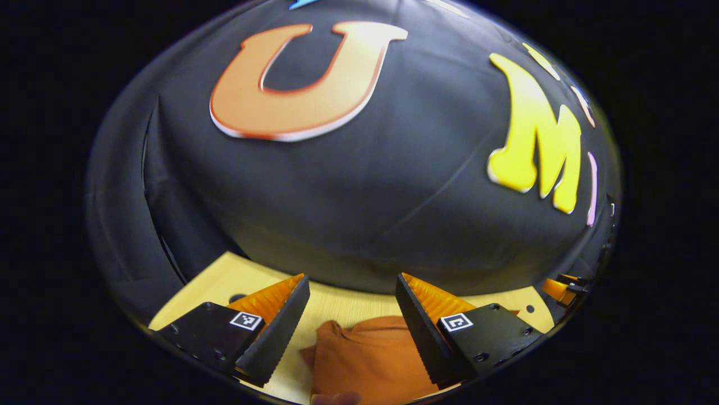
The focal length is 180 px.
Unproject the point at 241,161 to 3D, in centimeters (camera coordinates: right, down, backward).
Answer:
(-19.5, -8.3, -24.6)

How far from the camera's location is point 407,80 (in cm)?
19.5

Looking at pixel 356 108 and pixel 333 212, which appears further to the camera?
pixel 333 212

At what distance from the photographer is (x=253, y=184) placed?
0.26m

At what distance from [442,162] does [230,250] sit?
0.54 meters

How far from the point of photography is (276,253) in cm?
33.5

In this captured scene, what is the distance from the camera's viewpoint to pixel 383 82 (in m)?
0.20

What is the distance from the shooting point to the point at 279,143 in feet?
0.78

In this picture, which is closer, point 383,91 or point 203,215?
point 383,91

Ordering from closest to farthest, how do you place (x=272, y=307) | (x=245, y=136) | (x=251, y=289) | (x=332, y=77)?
(x=272, y=307) < (x=332, y=77) < (x=245, y=136) < (x=251, y=289)

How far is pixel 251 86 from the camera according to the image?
0.20m

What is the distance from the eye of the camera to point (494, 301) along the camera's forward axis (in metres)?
0.36

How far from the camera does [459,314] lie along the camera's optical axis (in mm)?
64

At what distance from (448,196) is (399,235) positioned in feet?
0.33

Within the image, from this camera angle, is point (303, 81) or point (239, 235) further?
point (239, 235)

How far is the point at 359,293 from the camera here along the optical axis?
381mm

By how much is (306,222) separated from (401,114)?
9.13 inches

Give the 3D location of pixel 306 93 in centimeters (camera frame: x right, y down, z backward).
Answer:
(-7.6, -18.9, -20.9)

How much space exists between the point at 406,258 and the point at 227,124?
417mm

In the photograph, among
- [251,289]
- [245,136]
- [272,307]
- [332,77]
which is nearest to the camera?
[272,307]

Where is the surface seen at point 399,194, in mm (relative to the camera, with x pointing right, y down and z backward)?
(58, -17, -248)

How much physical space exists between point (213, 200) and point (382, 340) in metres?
0.47

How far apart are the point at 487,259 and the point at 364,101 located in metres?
0.38
